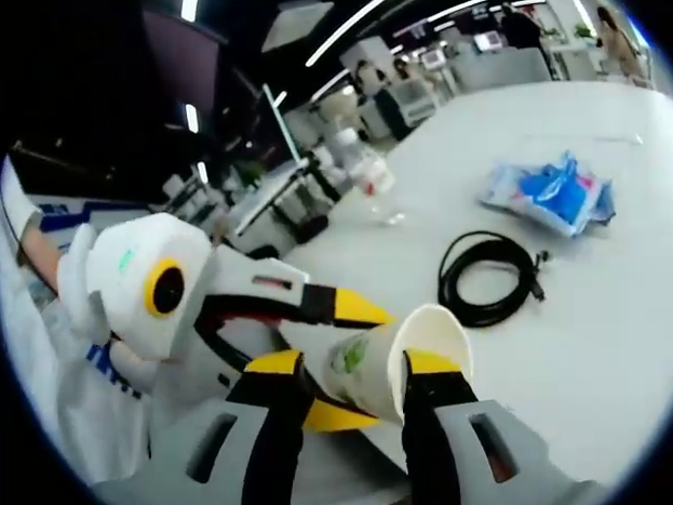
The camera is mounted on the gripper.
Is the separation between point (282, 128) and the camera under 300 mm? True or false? false
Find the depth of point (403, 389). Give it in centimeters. 8.1
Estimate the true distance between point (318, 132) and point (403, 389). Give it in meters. 4.959
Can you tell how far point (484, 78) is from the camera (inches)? 114.4
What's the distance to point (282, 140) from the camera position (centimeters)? 53.5
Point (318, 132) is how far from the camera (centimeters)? 430.8
